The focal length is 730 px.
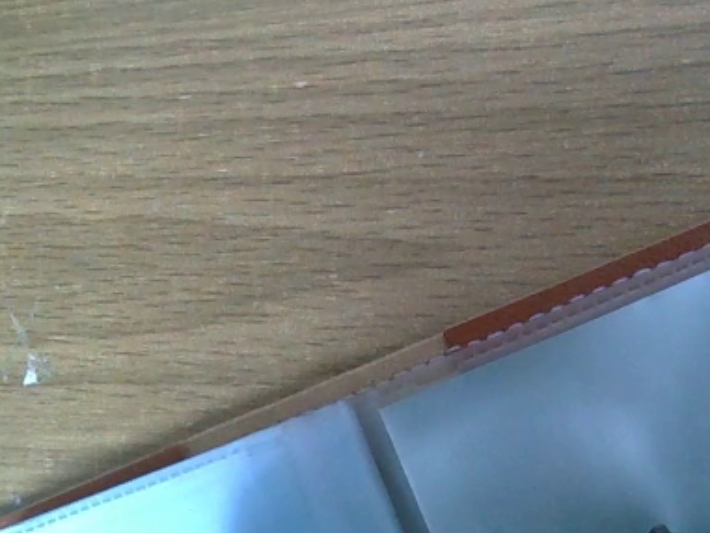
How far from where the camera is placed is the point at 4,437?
129 mm

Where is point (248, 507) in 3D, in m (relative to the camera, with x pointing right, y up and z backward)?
(-0.016, -0.036, -0.108)

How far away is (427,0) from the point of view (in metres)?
0.110

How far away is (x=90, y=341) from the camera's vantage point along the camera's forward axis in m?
0.124

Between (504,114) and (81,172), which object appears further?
(81,172)

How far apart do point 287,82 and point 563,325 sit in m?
0.056

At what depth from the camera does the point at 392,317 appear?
0.352 feet

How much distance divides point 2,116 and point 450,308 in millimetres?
85

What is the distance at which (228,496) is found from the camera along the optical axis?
10.9 centimetres

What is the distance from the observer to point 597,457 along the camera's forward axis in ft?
0.306

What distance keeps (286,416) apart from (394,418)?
0.018 meters

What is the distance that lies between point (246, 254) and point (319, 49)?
0.108 ft

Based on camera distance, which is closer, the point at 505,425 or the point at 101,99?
the point at 505,425

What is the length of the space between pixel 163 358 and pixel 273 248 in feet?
0.084

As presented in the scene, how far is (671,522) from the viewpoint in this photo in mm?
90

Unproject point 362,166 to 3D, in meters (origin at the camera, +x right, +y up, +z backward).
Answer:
(0.001, 0.015, -0.111)

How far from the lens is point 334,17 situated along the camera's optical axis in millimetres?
114

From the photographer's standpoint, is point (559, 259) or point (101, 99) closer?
point (559, 259)

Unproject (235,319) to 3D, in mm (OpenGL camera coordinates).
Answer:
(-18, -8, -116)

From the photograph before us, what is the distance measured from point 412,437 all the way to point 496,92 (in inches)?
1.99

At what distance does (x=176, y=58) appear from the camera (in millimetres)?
123
